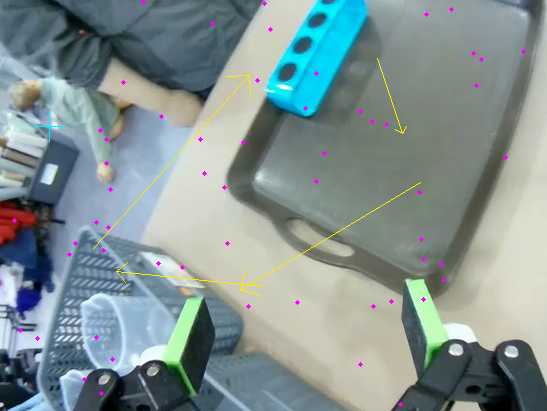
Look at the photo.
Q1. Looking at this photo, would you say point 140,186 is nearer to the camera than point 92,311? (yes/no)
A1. no

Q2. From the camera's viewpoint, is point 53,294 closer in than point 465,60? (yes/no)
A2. no

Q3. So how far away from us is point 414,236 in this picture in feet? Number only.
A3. 1.1

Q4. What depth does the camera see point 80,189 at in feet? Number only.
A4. 7.6

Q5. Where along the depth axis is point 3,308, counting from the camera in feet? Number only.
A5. 8.0

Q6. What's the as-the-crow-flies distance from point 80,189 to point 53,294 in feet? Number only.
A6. 2.8

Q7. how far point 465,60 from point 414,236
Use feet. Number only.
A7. 0.7

